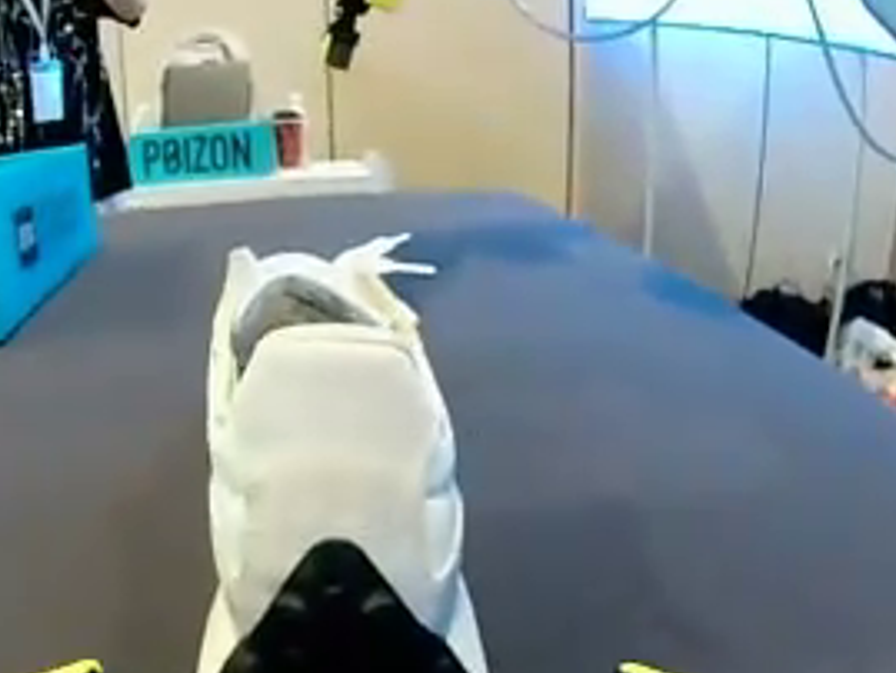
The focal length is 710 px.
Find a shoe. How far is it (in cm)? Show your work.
Location: (344, 634)
Endpoints: (212, 514), (458, 493)
Apparent size = √((458 − 212)² + (514 − 493)²) = 247 px
Actual size ≈ 6.1 cm
Depth = focal length × actual size ÷ apparent size = 710 × 6.1 ÷ 247 = 17.5 cm
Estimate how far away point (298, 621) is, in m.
0.163
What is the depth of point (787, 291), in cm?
239.3
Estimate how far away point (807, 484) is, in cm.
31.1
